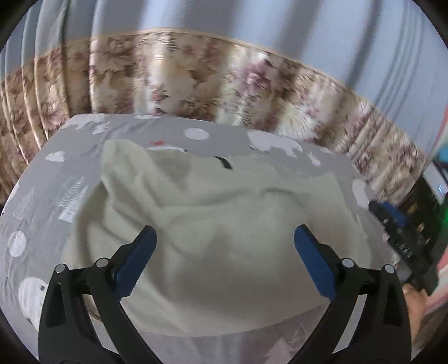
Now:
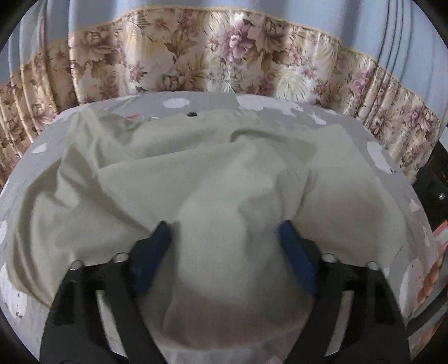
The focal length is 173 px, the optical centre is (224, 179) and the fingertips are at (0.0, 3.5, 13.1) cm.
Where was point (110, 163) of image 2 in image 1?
[166, 206]
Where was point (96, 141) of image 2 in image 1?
[142, 177]
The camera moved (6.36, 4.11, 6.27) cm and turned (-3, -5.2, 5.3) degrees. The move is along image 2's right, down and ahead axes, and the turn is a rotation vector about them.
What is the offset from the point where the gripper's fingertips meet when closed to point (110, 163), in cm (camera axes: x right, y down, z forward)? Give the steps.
Same point in image 1: (166, 206)
Lens distortion: too large to triangulate
Estimated depth ≈ 14.2 cm
Right of the camera ≈ -11.1 cm
Down from the camera ≈ -1.6 cm
From the fingertips = (right, down, depth) − fingertips = (-11.1, -1.6, 14.2) − (0.0, 3.5, 13.1) = (-11.1, -5.1, 1.1) cm
Is that point where the fingertips would close? no
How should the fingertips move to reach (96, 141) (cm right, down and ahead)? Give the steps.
Same point in image 1: (142, 177)
Lens distortion: too large to triangulate
Estimated depth ≈ 15.6 cm
Right of the camera ≈ -14.8 cm
Down from the camera ≈ -4.4 cm
From the fingertips = (right, down, depth) − fingertips = (-14.8, -4.4, 15.6) − (0.0, 3.5, 13.1) = (-14.8, -7.9, 2.5) cm
Is that point where the fingertips would close? no
